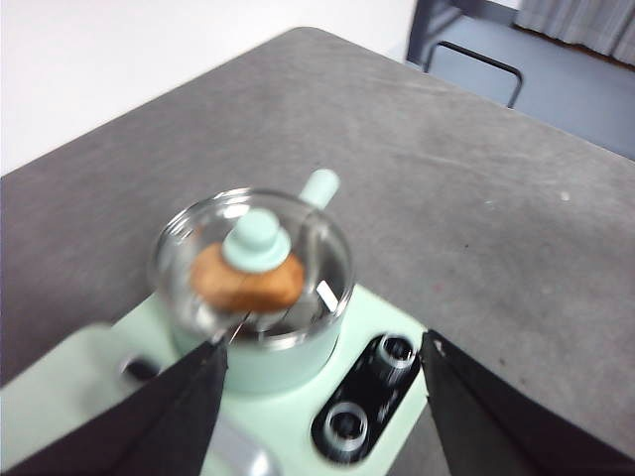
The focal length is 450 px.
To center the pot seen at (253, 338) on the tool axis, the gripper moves 5.0 cm left and 10.3 cm down.
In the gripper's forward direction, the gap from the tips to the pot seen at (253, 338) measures 16.2 cm.
